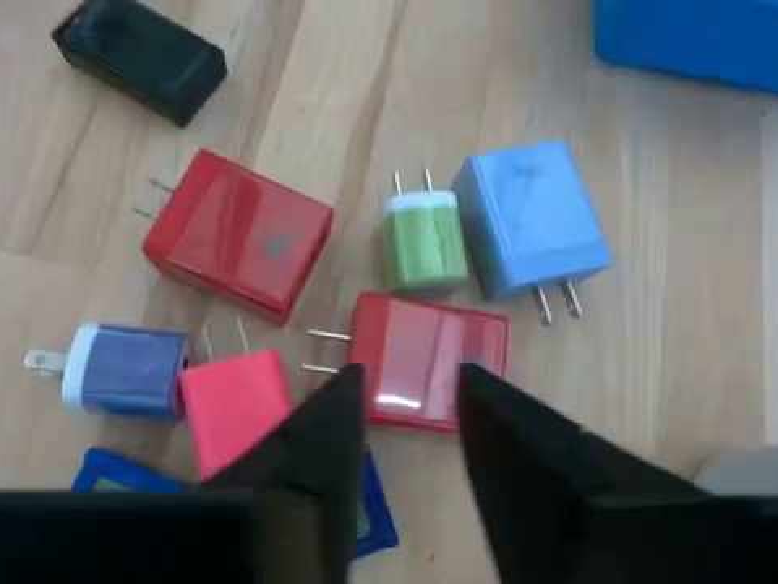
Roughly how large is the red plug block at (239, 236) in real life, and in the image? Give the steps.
Physical size ≈ 5.5 cm
Edge pixels: (167, 203), (310, 269)
Apparent size = √((310 - 167)² + (269 - 203)²) = 157 px
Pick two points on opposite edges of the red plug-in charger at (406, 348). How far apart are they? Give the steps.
Physical size ≈ 4.1 cm
Edge pixels: (393, 424), (415, 303)
Apparent size = √((415 - 393)² + (424 - 303)²) = 123 px
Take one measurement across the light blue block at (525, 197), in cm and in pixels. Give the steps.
Physical size ≈ 5.5 cm
Edge pixels: (512, 147), (547, 282)
Apparent size = √((547 - 512)² + (282 - 147)²) = 139 px
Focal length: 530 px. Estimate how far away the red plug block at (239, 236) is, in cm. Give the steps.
Distance from the camera = focal length · physical size / apparent size = 530 · 5.5 / 157 = 18.6 cm
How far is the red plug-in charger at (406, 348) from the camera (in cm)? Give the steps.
Distance from the camera = focal length · physical size / apparent size = 530 · 4.1 / 123 = 17.7 cm
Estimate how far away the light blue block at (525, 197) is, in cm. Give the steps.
Distance from the camera = focal length · physical size / apparent size = 530 · 5.5 / 139 = 21.0 cm
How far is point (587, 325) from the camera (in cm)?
22.0
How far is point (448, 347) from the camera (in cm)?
17.9
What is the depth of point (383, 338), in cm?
17.6
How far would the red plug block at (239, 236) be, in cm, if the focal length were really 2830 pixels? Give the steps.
Distance from the camera = focal length · physical size / apparent size = 2830 · 5.5 / 157 = 99.1 cm
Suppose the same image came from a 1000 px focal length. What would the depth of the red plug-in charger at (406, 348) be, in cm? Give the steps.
Distance from the camera = focal length · physical size / apparent size = 1000 · 4.1 / 123 = 33.3 cm
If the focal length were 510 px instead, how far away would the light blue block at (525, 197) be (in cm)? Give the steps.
Distance from the camera = focal length · physical size / apparent size = 510 · 5.5 / 139 = 20.2 cm
